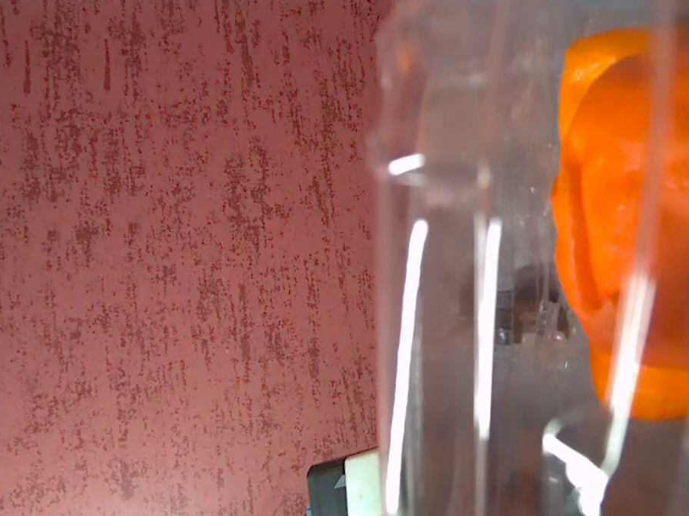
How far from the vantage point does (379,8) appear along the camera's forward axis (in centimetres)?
74.3

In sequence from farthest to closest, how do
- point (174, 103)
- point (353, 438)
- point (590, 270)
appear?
point (174, 103)
point (353, 438)
point (590, 270)

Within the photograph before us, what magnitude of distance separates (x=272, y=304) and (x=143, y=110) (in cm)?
27.6

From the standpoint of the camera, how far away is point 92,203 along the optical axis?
71.9 cm

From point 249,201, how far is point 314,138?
0.114 metres

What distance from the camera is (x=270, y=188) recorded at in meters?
0.713

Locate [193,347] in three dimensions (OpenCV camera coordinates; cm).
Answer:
(-17.1, 10.1, 69.3)

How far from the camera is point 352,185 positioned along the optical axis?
2.327 feet

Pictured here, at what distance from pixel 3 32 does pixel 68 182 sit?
7.34 inches

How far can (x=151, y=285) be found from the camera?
70.4 centimetres

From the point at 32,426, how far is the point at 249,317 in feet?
0.823

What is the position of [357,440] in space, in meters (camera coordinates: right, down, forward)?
(0.021, 0.216, 0.670)

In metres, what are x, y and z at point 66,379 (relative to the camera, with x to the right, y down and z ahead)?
(-0.303, 0.130, 0.696)

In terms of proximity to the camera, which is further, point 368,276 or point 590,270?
point 368,276

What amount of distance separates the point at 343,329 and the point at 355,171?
197 mm

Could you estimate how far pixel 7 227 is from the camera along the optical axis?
719 millimetres

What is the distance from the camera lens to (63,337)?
2.302ft

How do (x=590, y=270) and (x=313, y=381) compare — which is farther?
(x=313, y=381)

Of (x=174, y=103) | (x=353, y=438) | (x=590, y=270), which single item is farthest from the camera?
(x=174, y=103)

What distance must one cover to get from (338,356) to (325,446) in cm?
10.4

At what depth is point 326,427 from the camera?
0.675m

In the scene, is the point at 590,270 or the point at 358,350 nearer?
the point at 590,270

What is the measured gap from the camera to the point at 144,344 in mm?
696
